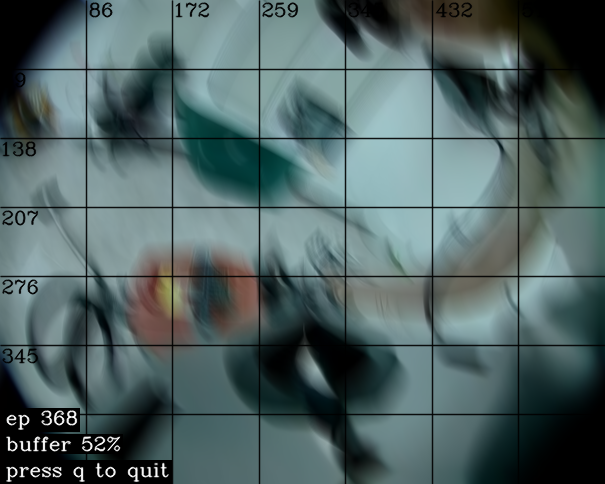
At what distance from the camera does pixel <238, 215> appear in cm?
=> 102.4 cm
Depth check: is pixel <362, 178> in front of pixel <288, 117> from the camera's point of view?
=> No
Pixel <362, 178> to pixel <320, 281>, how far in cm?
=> 202.6 cm
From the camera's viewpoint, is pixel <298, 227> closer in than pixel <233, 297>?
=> No
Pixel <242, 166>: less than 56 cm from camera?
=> No
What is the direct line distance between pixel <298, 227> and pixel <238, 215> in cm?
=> 54.2 cm
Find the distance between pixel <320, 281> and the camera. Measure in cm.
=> 28.0 cm
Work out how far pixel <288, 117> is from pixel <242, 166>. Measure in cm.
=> 102.4 cm
